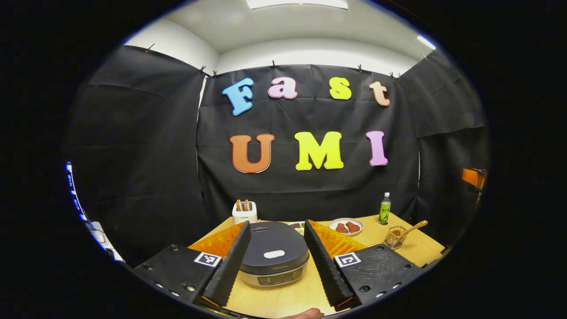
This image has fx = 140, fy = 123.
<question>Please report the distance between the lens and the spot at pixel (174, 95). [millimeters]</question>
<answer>676 millimetres.</answer>
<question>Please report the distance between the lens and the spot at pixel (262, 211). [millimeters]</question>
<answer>941 millimetres.</answer>
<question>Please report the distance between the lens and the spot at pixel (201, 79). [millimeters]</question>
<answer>875 millimetres.</answer>
